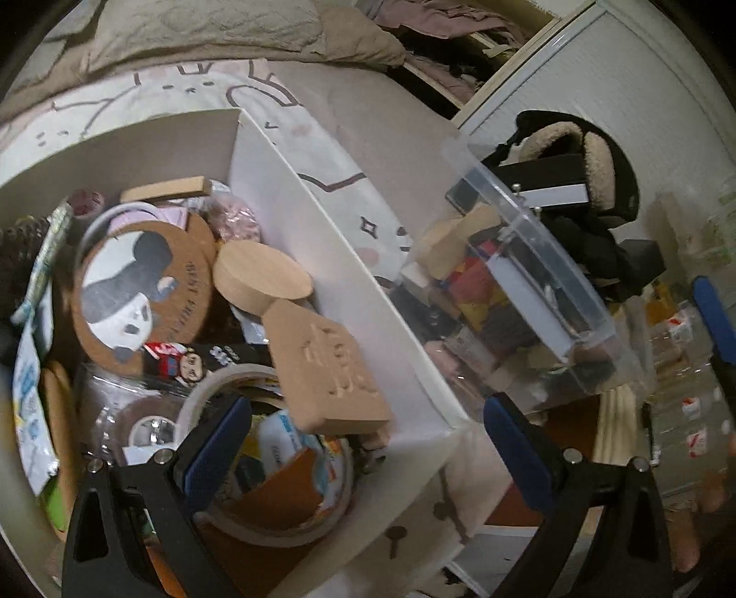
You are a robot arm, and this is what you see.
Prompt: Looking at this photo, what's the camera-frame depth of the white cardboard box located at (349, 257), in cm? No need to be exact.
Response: 16 centimeters

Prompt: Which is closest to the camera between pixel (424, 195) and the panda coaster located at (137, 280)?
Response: The panda coaster located at (137, 280)

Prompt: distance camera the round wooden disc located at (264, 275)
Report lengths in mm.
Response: 164 millimeters

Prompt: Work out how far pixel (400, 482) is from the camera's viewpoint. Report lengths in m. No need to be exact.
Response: 0.13 meters

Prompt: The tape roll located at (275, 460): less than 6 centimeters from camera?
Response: No

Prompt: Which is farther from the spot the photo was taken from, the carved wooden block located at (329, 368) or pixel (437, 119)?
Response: Pixel (437, 119)

